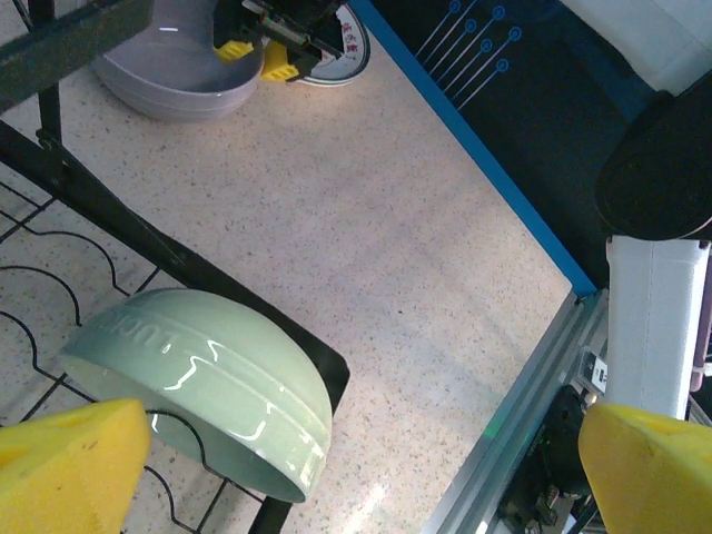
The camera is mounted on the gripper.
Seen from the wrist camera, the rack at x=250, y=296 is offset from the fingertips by 8 centimeters to the left.
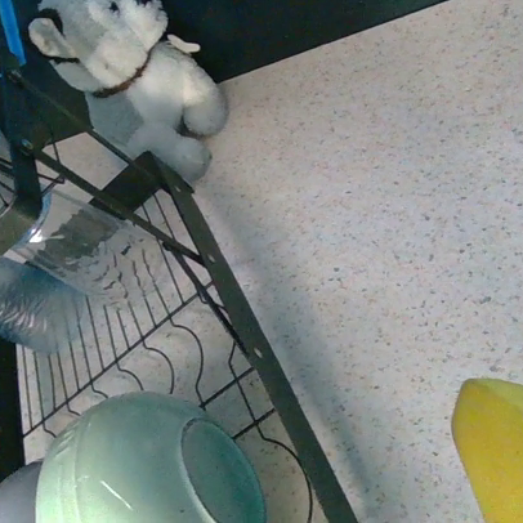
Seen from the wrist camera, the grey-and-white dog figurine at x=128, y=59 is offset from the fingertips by 6 centimeters to the left.
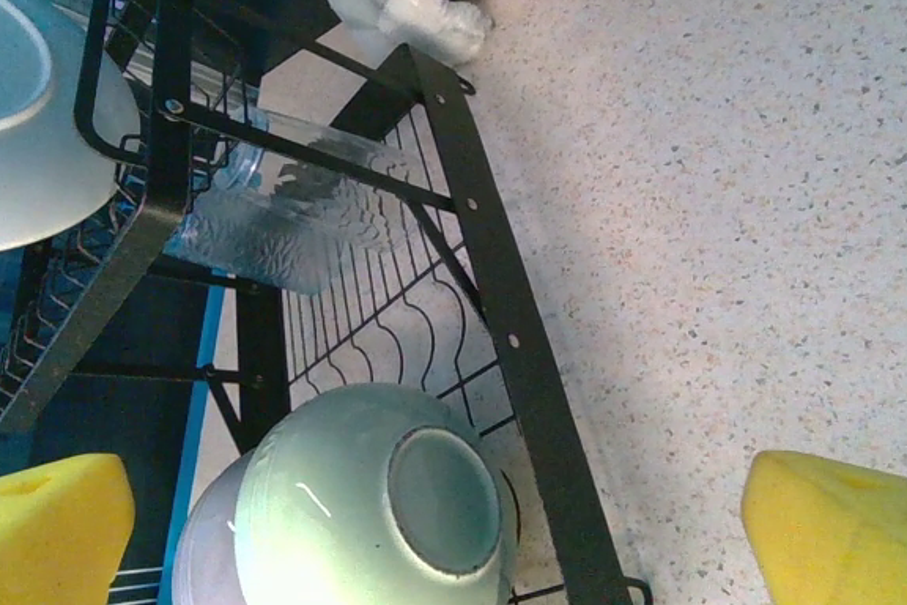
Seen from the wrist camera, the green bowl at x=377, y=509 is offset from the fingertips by 2 centimeters to the left.
